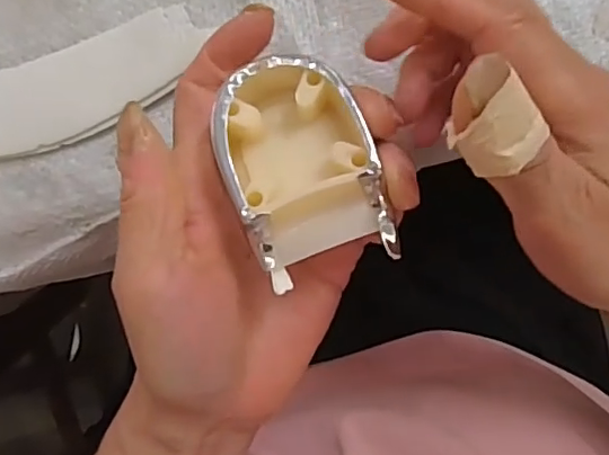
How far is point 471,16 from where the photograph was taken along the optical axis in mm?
174

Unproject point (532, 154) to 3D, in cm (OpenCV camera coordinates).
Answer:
(6.1, -1.9, 16.6)

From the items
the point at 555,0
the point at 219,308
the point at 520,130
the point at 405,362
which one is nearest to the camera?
the point at 520,130

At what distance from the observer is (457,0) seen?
0.17 metres

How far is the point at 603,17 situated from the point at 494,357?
16.0cm

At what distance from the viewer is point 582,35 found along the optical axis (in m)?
0.26

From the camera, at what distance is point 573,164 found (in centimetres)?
17.0

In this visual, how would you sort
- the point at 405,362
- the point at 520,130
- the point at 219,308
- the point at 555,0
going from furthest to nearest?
the point at 405,362 → the point at 555,0 → the point at 219,308 → the point at 520,130

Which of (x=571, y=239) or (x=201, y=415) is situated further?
(x=201, y=415)

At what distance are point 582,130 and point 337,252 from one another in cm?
9.4

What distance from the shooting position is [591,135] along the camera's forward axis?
17.3 cm

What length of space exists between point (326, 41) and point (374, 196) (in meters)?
0.10

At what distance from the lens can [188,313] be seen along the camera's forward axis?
0.19m

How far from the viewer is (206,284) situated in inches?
7.67

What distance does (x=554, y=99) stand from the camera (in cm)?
17.3

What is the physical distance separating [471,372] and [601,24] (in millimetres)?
161

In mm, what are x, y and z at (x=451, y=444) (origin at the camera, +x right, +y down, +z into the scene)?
(58, 86, 247)

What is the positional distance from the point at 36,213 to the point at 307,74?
5.78 inches

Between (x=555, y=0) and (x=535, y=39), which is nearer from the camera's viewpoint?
(x=535, y=39)

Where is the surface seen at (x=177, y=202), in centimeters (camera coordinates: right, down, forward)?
(-3.8, -0.8, 18.6)

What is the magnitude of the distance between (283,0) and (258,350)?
145mm

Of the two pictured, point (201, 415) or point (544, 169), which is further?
point (201, 415)

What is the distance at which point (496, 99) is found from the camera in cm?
15.7
